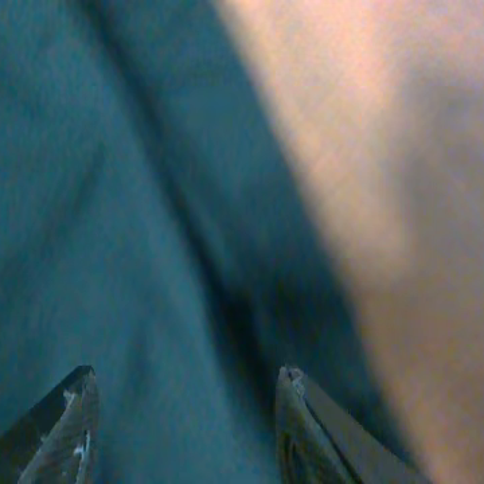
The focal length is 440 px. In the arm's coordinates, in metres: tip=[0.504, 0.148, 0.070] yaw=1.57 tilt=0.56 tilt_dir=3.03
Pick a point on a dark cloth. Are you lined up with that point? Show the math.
Dark cloth: pixel (35, 210)
Where the gripper would land: (172, 354)
Offset right in the image ≈ -0.054 m
Offset up in the image ≈ 0.055 m
Image right, in the arm's axes = (cos(yaw), sin(yaw)) = (cos(1.57), sin(1.57)) = (0.001, 1.000)
Image up, in the arm's axes = (-sin(yaw), cos(yaw)) = (-1.000, 0.001)
Move = offset right * image right + offset up * image up = -0.054 * (0.001, 1.000) + 0.055 * (-1.000, 0.001) = (-0.055, -0.054) m
Target = tip + move = (0.504, 0.148) + (-0.055, -0.054) = (0.449, 0.094) m
Length of the move = sqrt((-0.055)^2 + (-0.054)^2) = 0.077 m
Lined up (within 0.02 m)? 0.077 >= 0.02, so no
